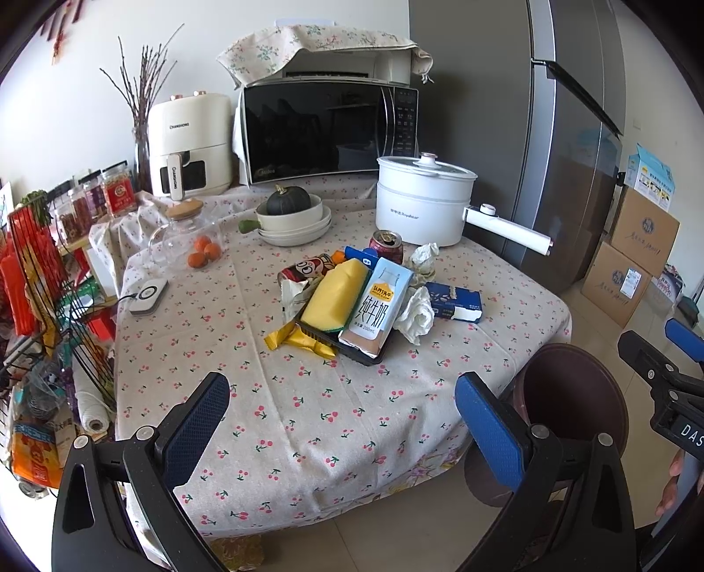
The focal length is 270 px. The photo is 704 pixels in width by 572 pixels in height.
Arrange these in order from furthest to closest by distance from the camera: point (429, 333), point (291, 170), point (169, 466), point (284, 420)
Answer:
point (291, 170) > point (429, 333) > point (284, 420) > point (169, 466)

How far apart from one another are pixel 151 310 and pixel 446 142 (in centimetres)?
91.0

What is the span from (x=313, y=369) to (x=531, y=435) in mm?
277

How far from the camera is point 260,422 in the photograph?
255mm

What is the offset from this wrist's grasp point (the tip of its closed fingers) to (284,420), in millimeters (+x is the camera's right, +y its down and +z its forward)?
(-62, 95, 127)

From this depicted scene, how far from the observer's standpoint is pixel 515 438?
0.061 meters

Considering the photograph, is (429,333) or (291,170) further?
(291,170)

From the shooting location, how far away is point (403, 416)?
25.2 cm

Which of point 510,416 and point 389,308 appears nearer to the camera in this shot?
point 510,416

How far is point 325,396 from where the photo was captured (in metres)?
0.286

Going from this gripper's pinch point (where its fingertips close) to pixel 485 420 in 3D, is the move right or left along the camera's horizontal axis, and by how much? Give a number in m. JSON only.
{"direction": "right", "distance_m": 0.051}

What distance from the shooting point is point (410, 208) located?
51.8 centimetres

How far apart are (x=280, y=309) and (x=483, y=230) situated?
2.065 feet

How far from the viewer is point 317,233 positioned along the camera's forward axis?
0.558 metres

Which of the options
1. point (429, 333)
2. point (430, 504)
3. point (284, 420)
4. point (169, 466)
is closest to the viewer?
point (169, 466)

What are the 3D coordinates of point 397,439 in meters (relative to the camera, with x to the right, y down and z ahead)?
(0.054, 0.145, 0.244)

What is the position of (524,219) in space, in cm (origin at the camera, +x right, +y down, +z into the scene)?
(46.4, -19.9, 56.2)

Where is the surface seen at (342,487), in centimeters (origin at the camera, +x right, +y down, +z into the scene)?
(-0.2, 19.1, 22.2)

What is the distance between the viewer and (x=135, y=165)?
0.566m

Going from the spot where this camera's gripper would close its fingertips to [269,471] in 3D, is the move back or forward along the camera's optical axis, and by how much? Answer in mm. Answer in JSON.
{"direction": "forward", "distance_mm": 78}

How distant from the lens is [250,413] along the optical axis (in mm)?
262

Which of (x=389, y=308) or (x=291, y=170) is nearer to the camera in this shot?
(x=389, y=308)

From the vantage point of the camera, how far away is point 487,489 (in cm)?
36.6

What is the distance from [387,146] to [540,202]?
1.370 feet

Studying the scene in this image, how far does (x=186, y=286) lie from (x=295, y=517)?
0.419 metres

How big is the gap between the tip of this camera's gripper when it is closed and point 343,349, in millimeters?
173

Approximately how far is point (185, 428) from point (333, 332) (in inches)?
9.54
